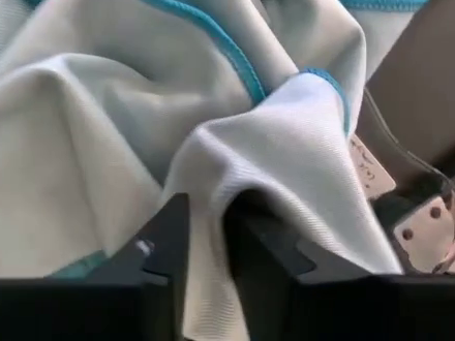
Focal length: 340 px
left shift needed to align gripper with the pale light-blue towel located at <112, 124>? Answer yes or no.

Yes

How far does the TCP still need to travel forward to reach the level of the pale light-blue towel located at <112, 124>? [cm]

2.2 centimetres

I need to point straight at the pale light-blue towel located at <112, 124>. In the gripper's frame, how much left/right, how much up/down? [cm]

Left by 3.6 centimetres, then up by 2.2 centimetres

